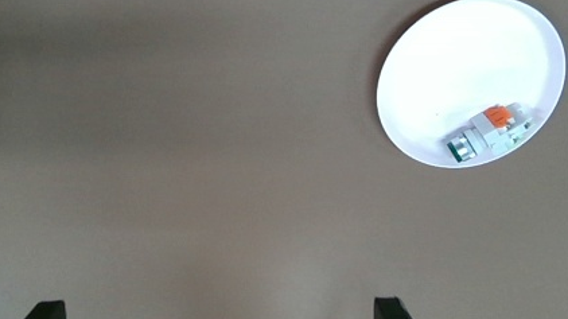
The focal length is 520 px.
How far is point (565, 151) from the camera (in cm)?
57.0
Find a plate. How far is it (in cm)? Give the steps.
Position in the image: (481, 53)
Edge pixels: (378, 82), (563, 82)
Apparent size = 563 - 378 = 185 px
Real size ≈ 18.7 cm
Depth = focal length × real size / apparent size = 520 × 18.7 / 185 = 52.6 cm
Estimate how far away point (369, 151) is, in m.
0.568
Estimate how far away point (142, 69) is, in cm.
52.2
